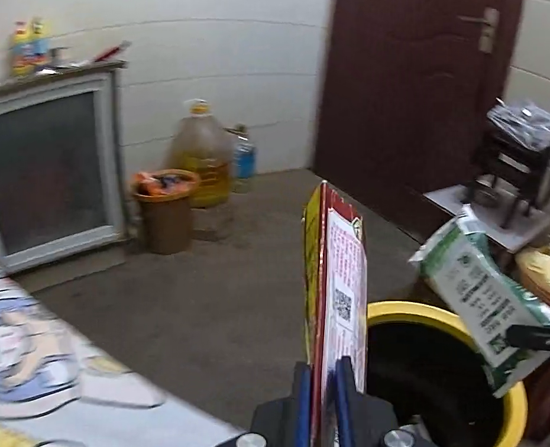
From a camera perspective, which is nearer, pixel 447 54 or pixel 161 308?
pixel 161 308

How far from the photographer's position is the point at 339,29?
1.770m

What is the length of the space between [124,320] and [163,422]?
90.9cm

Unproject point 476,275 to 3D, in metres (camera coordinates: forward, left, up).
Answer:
(0.280, -0.175, -0.041)

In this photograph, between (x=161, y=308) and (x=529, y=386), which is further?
(x=161, y=308)

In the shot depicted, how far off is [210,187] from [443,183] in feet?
3.475

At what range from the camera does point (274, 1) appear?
65.19 inches

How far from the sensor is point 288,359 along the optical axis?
3.210 ft

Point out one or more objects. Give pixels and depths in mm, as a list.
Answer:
- flat red carton [335, 295]: 131 mm
- brown door [427, 41]: 1322 mm
- stove [515, 177]: 832 mm
- cabinet [42, 165]: 1010 mm
- yellow-rimmed bin [439, 389]: 485 mm
- oil jug [202, 159]: 1671 mm

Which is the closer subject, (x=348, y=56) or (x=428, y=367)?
(x=428, y=367)

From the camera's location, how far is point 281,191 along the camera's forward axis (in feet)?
6.421

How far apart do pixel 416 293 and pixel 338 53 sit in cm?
137.5

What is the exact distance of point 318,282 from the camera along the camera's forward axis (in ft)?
0.429

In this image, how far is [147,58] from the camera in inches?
59.12

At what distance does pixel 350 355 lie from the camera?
0.393ft

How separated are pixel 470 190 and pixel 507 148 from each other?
183 mm

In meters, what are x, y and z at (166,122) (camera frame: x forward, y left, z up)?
(1.703, 0.539, 0.507)

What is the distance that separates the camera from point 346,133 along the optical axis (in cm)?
190.6
